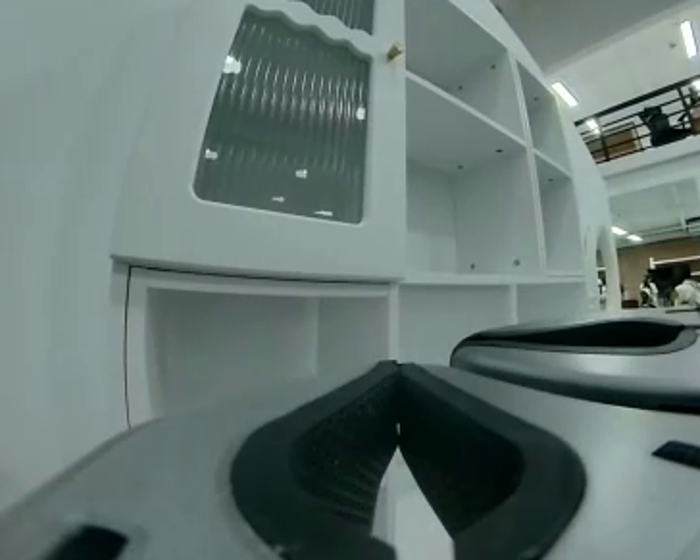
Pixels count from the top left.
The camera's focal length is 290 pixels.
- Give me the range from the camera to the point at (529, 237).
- 0.570 metres
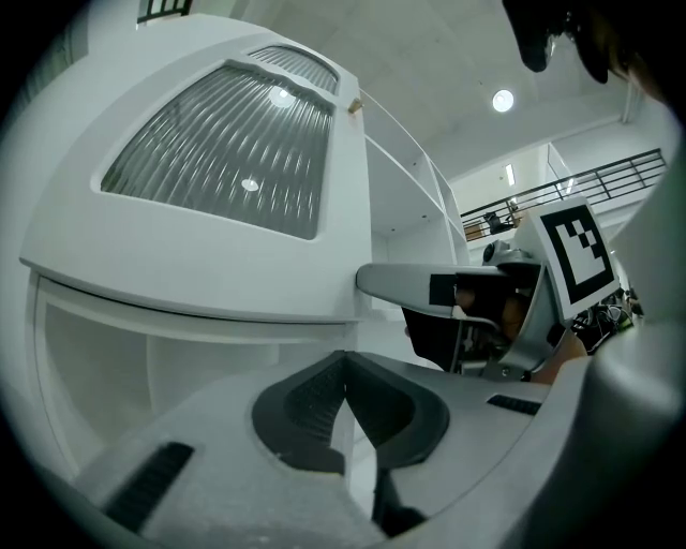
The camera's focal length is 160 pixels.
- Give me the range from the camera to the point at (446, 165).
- 3.651 metres
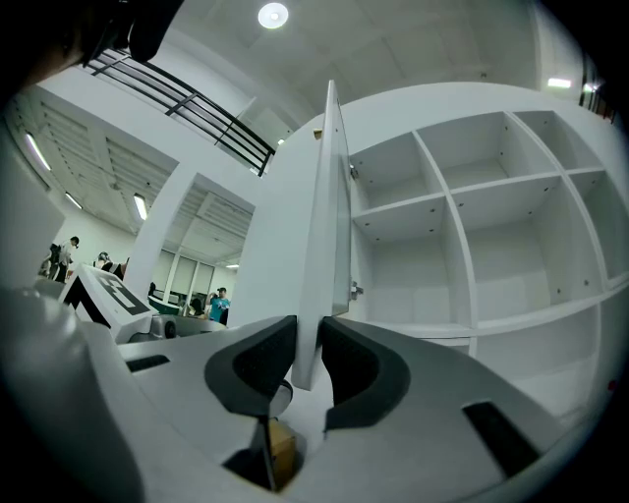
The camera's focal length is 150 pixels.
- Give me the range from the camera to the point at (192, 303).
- 4.570 metres
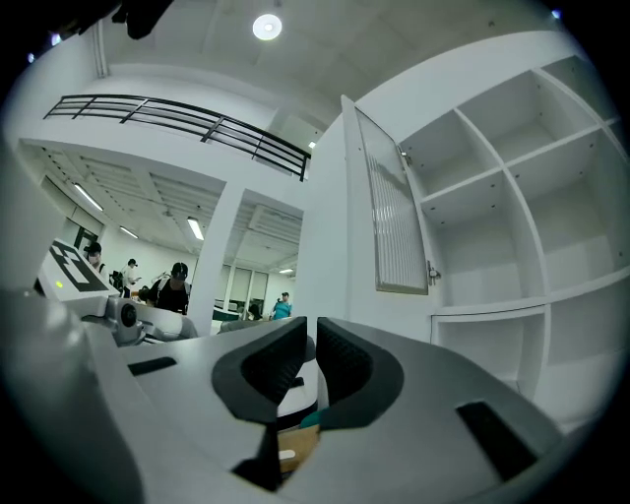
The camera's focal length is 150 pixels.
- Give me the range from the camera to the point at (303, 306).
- 1.326 metres
